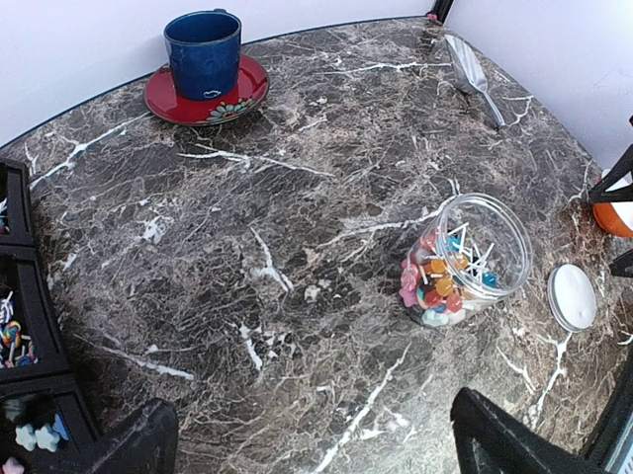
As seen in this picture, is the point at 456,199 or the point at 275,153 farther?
the point at 275,153

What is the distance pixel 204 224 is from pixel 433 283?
0.21 meters

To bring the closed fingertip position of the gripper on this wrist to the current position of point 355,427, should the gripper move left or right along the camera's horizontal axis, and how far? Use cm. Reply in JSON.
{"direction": "right", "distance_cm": 3.6}

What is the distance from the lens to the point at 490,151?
16.59 inches

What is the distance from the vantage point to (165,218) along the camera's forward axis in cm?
30.6

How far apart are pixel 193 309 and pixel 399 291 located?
0.18 metres

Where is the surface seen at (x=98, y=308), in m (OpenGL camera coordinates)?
(-0.185, -0.062, -0.256)

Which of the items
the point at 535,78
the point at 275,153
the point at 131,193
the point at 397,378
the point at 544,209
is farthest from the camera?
the point at 535,78

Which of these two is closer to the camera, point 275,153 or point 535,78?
point 275,153

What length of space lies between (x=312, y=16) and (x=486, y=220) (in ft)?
1.55

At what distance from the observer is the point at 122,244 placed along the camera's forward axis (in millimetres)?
287

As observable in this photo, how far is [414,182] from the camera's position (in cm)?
36.9

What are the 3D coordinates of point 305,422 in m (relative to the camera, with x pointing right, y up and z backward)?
(-0.002, -0.144, -0.240)

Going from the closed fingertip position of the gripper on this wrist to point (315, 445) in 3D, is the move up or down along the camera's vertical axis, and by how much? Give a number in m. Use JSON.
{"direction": "down", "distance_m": 0.108}

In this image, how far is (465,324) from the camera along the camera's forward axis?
29.6 centimetres

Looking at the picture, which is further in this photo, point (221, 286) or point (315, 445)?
point (221, 286)

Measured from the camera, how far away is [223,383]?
9.68 inches

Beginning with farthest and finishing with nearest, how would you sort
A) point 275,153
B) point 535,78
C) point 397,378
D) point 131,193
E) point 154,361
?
point 535,78, point 275,153, point 131,193, point 397,378, point 154,361

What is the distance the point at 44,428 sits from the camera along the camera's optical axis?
18.5 centimetres

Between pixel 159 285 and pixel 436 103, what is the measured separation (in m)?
0.44

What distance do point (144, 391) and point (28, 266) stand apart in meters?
0.15

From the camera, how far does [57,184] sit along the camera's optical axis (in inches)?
12.04

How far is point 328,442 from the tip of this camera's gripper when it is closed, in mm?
178

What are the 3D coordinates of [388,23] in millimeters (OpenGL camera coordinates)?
(159, 428, -568)

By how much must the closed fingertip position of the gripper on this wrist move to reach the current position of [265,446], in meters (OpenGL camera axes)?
(-0.035, -0.106, -0.134)

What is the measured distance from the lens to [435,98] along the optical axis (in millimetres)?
459

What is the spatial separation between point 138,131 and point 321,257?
259 millimetres
